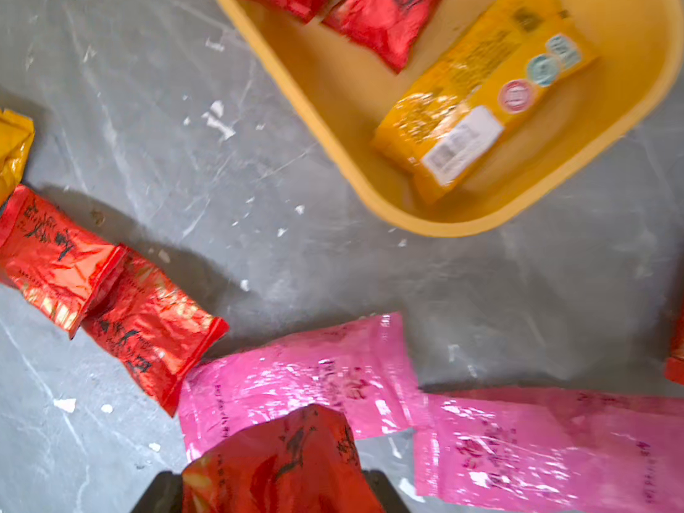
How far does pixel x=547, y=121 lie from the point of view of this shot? 27.0 cm
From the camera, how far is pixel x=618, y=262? 27.5 cm
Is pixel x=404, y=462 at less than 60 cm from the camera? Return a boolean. true
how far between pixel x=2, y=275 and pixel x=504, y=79 29.5 cm
